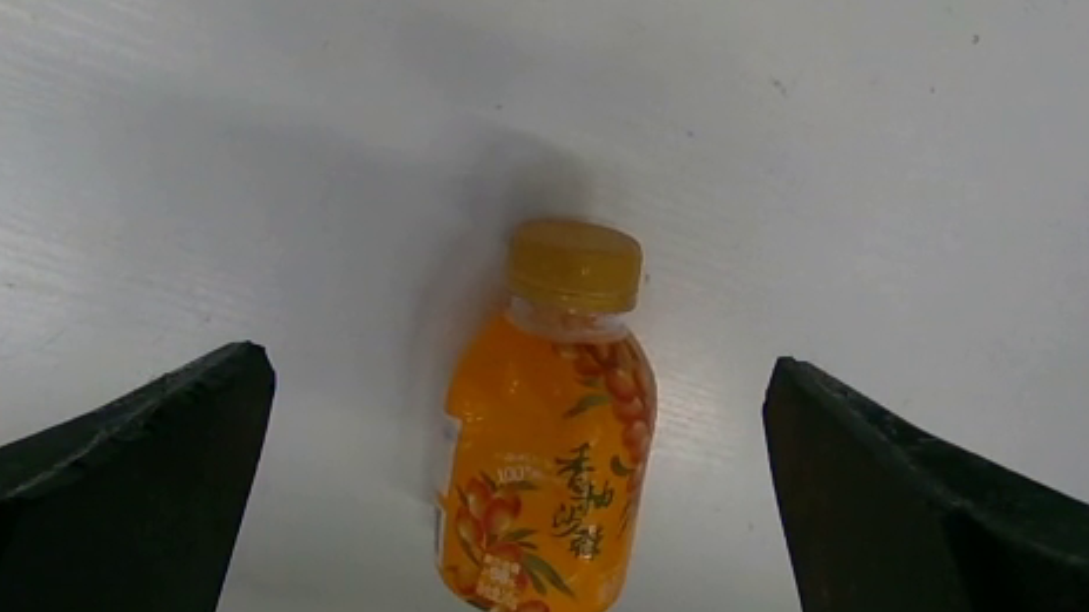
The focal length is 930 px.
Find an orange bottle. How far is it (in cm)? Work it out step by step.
Position in the image: (548, 456)
Edges: (450, 416), (653, 430)
Size in pixels = sqrt((653 - 450)**2 + (430 - 416)**2) = 203 px
Physical size ~ 6.0 cm
Depth = focal length * physical size / size in pixels = 930 * 6.0 / 203 = 27.5 cm
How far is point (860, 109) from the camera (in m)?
0.31
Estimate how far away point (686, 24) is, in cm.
28.2
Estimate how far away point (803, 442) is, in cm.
12.7
